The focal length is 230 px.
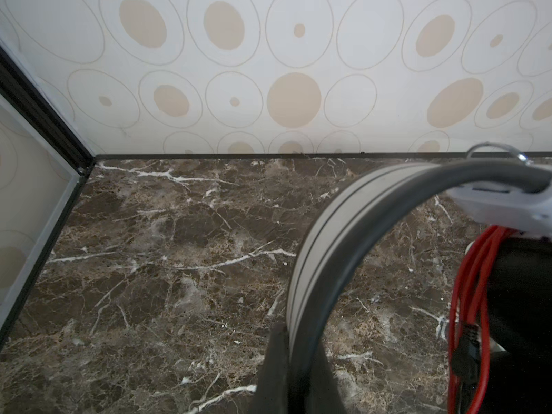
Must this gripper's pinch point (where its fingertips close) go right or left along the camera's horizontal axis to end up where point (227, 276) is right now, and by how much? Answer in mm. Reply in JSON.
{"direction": "left", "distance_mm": 79}

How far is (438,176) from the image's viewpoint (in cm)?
6.2

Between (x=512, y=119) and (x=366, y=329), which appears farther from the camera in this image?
(x=512, y=119)

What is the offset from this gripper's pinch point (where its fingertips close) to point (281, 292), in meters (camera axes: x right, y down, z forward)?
(0.003, 0.068, 0.253)

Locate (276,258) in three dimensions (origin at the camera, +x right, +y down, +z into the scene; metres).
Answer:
(0.002, 0.078, 0.375)

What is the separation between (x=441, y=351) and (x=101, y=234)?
541mm

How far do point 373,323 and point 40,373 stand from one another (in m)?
0.425

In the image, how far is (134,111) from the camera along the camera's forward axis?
0.450 meters

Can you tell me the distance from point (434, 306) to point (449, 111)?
14.89 inches

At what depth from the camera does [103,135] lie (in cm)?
48.7

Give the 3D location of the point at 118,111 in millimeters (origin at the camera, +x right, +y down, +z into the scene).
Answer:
(-287, -164, 450)

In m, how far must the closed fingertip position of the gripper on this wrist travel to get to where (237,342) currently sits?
0.257

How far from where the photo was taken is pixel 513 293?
0.365 feet

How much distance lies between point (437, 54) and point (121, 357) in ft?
2.096

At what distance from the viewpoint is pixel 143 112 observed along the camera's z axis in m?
0.452

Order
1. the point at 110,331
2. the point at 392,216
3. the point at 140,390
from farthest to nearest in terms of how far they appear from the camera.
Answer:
the point at 110,331 > the point at 140,390 > the point at 392,216

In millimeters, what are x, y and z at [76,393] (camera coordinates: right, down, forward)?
(-232, 205, 291)

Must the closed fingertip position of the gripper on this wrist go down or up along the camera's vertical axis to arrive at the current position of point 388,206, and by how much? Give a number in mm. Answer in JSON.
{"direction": "up", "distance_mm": 51}

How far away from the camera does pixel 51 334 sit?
1.065 feet

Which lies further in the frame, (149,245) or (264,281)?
(149,245)

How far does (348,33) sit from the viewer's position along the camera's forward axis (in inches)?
13.98

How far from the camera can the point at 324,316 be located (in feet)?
0.199

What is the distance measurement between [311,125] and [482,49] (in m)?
0.317

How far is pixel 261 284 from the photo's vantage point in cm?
35.5

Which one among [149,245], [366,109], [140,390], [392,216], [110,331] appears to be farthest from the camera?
[366,109]

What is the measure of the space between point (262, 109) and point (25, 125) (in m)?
0.397

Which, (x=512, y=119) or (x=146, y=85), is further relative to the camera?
(x=512, y=119)
